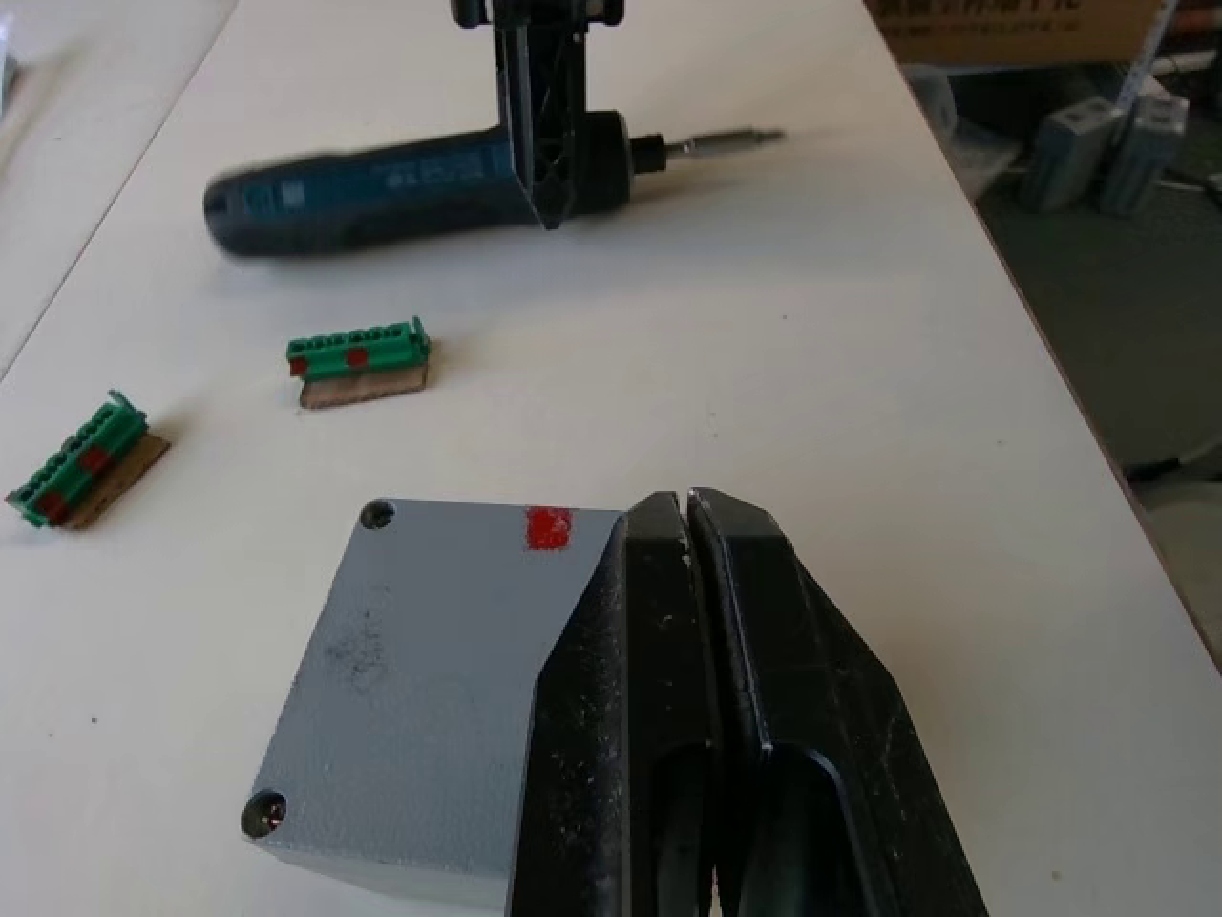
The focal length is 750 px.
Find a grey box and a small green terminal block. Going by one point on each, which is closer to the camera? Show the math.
Grey box: at (1075, 134), depth ≈ 111.1 cm
Small green terminal block: at (117, 425), depth ≈ 24.8 cm
Comparison: 24.8 < 111.1
Answer: small green terminal block
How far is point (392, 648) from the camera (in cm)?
14.4
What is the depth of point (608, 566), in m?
0.075
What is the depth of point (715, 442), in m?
0.230
